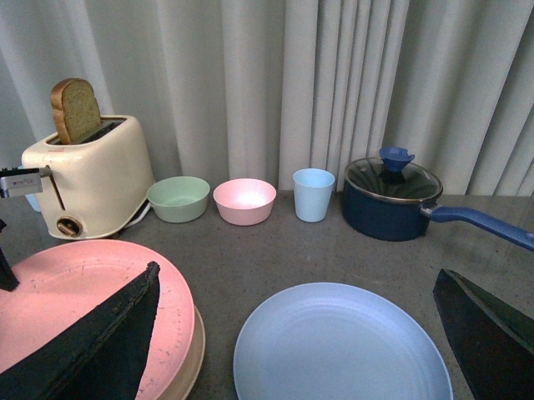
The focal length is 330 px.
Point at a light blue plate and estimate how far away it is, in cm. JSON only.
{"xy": [319, 341], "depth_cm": 39.5}
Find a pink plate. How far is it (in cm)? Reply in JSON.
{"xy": [65, 279], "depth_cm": 40.7}
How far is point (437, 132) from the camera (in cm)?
67.3
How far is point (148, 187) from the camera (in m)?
0.661
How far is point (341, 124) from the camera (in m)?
0.649
